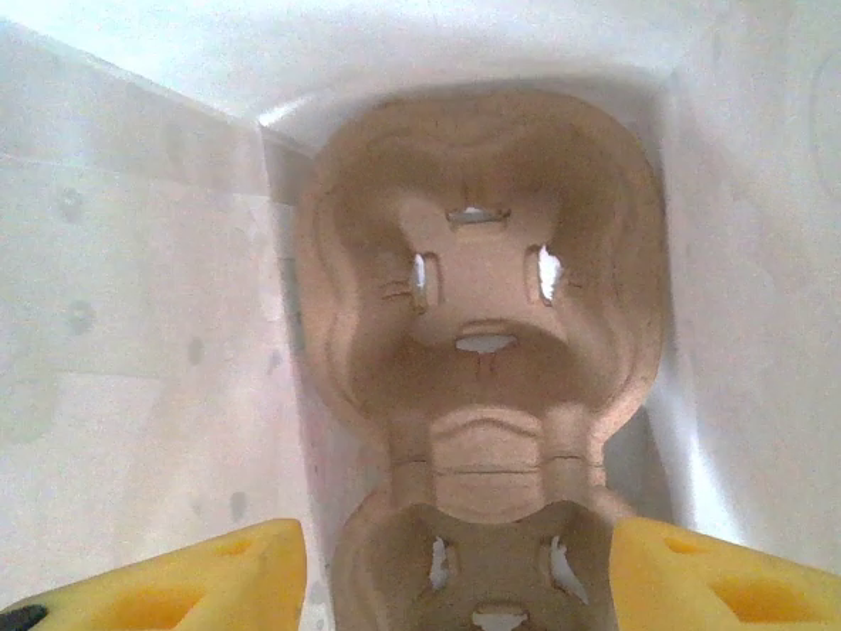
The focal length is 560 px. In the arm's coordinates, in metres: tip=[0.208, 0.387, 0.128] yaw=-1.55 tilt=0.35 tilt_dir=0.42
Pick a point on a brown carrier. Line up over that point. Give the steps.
Brown carrier: pixel (483, 346)
Going straight down, the gripper lands at: (490, 425)
Gap right in the picture: about -0.005 m
Gap up in the picture: about 0.018 m
Picture right, in the arm's axes = (cos(yaw), sin(yaw)) = (cos(-1.55), sin(-1.55)) = (0.021, -1.000)
Picture up, in the arm's axes = (-sin(yaw), cos(yaw)) = (1.000, 0.021)
Move = gap right * picture right + gap up * picture up = -0.005 * (0.021, -1.000) + 0.018 * (1.000, 0.021) = (0.018, 0.005) m
Target = tip + move = (0.208, 0.387) + (0.018, 0.005) = (0.226, 0.392) m
Length of the move = sqrt(0.018^2 + 0.005^2) = 0.019 m
Lined up before the move (within 0.02 m)? 0.019 < 0.02, so yes
